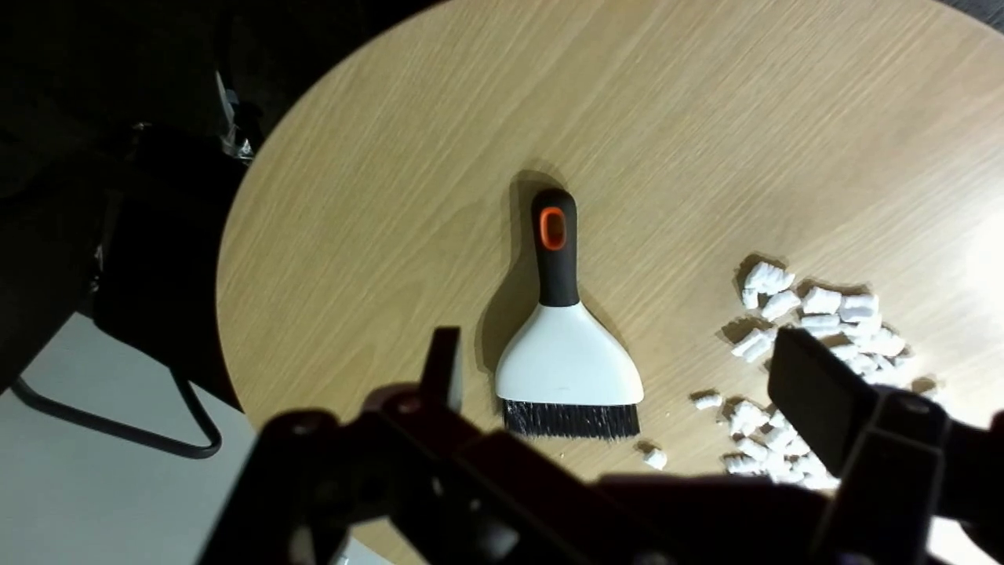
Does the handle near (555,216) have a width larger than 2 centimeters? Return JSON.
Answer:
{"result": true}
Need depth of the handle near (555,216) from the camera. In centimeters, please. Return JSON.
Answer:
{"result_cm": 46.3}
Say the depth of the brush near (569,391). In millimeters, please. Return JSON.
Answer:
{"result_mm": 565}
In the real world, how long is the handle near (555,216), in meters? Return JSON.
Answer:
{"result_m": 0.104}
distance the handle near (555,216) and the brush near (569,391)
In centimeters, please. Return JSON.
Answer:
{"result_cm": 19.0}
